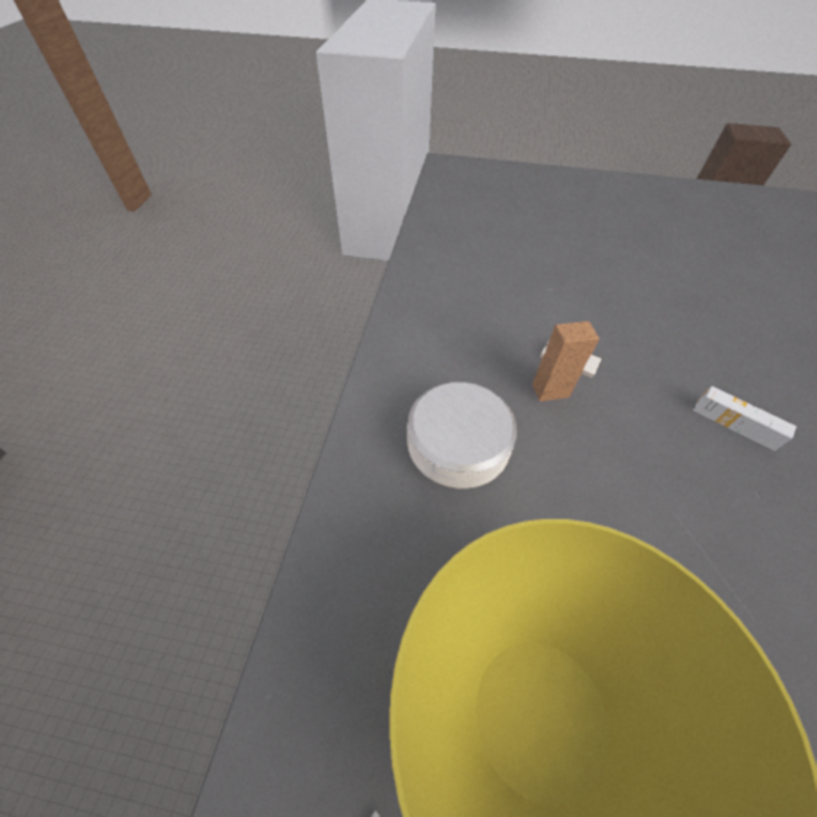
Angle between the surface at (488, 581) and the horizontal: 62°
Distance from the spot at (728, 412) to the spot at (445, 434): 24.7 centimeters
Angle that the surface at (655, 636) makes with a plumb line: 29°
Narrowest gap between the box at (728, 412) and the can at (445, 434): 17.4 centimeters
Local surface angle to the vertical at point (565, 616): 37°
